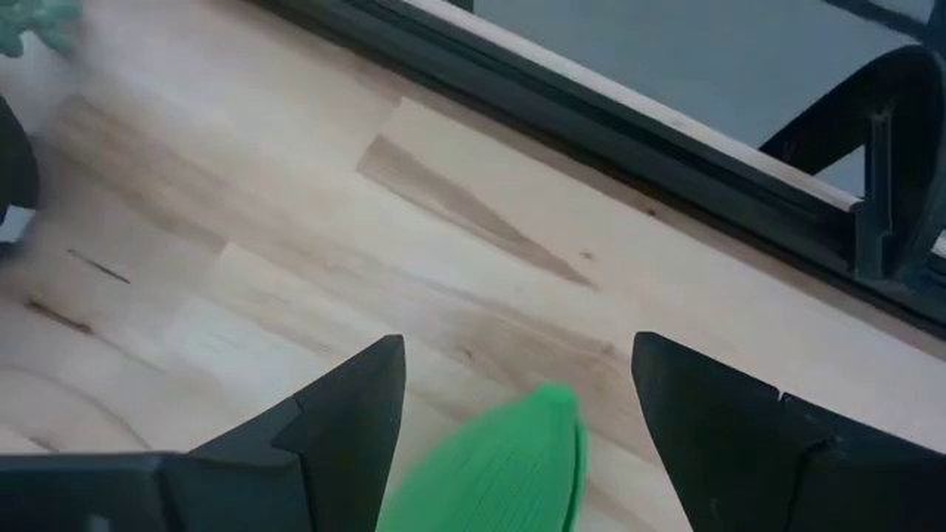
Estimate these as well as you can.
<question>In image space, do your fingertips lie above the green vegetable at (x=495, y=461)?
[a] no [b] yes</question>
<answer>[b] yes</answer>
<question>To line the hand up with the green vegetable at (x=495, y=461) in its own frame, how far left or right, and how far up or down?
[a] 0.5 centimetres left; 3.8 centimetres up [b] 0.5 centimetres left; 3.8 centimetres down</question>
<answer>[b] 0.5 centimetres left; 3.8 centimetres down</answer>
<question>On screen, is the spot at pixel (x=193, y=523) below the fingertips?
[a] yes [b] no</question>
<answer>[a] yes</answer>
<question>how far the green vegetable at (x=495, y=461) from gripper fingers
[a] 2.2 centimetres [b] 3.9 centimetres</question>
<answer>[b] 3.9 centimetres</answer>
